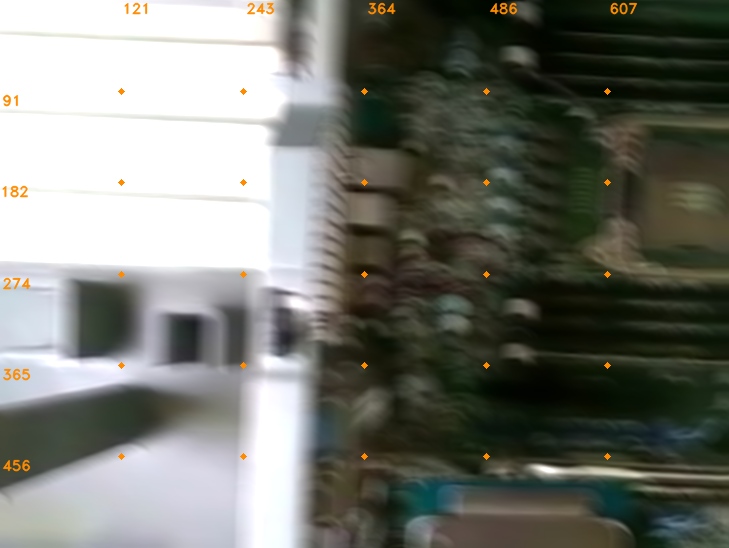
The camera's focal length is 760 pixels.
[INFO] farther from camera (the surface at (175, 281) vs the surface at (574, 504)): surface at (175, 281)
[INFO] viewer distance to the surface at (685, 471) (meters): 0.278
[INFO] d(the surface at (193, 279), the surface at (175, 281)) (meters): 0.009
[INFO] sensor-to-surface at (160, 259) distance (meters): 0.408
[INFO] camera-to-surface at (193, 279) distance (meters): 0.400
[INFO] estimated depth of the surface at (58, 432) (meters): 0.321
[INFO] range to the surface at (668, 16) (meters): 0.359
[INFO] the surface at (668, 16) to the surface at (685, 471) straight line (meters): 0.216
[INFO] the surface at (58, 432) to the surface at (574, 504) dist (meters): 0.240
